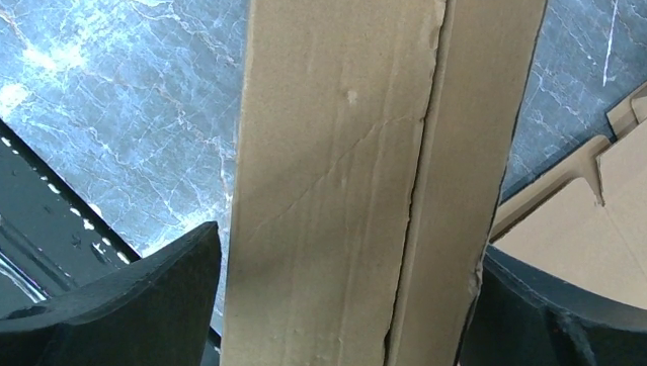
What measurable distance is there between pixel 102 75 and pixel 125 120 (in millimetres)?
32

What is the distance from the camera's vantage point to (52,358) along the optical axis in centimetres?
6.1

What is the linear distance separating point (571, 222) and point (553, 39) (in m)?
0.15

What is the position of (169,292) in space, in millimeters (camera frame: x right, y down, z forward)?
(-36, 26, 103)

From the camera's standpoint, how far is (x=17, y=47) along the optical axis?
0.28 m

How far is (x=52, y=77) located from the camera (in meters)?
0.29

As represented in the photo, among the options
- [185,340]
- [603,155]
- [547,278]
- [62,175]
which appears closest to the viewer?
[547,278]

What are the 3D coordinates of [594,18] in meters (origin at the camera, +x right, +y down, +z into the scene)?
(0.212, -0.129, 0.334)

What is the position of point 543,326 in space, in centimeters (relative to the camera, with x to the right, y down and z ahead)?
(3.8, 2.5, 7.4)

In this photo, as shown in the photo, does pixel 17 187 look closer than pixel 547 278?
No

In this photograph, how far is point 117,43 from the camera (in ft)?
0.94

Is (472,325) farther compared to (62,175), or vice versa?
(62,175)

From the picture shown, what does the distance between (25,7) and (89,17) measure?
3.7 cm

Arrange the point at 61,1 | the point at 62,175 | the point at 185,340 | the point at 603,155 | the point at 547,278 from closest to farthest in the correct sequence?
the point at 547,278 < the point at 185,340 < the point at 61,1 < the point at 62,175 < the point at 603,155

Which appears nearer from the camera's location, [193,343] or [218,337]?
[193,343]

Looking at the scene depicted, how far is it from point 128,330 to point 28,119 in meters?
0.27

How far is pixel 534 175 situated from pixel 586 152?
0.142ft

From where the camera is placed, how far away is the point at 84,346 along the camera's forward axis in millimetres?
69

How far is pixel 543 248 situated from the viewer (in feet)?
1.20

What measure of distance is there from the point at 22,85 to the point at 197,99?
11.0 cm

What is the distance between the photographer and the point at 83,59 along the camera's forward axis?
28.7cm

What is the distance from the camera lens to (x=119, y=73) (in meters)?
0.29

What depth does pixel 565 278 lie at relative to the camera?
0.38 metres
